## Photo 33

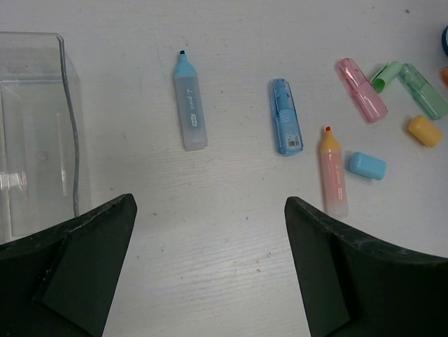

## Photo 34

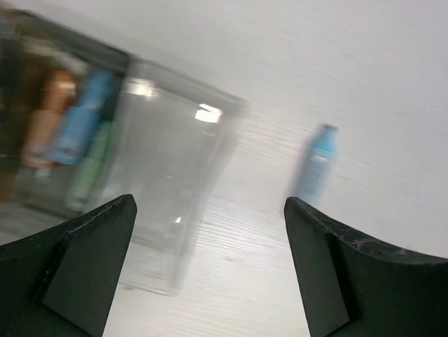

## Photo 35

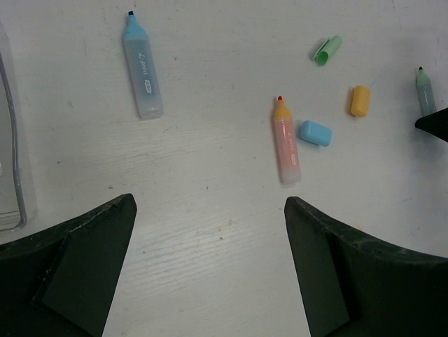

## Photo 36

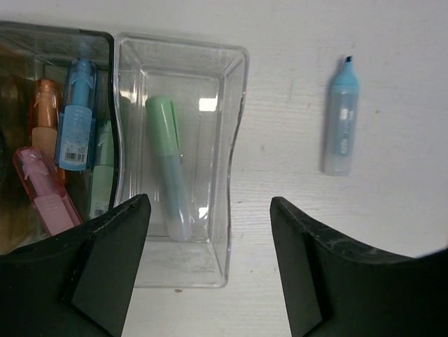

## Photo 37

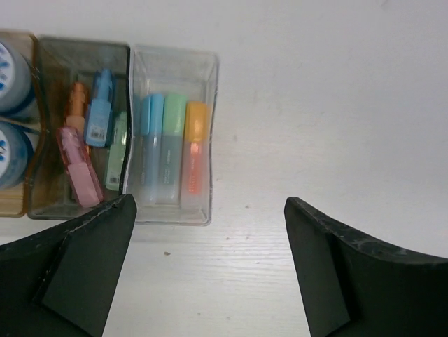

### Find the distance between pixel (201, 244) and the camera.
31.8 cm

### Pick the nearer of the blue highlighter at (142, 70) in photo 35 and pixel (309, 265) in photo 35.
pixel (309, 265) in photo 35

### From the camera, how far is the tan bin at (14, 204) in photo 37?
24.4 cm

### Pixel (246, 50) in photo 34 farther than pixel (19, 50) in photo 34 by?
6.7 cm

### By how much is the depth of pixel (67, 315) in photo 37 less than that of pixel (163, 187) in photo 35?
18.2 cm

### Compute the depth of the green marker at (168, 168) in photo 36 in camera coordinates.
21.9 cm

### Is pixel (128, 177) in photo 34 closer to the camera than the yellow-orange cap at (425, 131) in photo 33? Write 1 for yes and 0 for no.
1

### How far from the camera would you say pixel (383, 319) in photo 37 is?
6.4 cm

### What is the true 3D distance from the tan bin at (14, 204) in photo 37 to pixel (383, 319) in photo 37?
28.7 cm

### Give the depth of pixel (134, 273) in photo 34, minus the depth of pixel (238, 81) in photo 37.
-5.1 cm

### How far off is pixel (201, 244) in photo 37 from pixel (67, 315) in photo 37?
23.6 cm

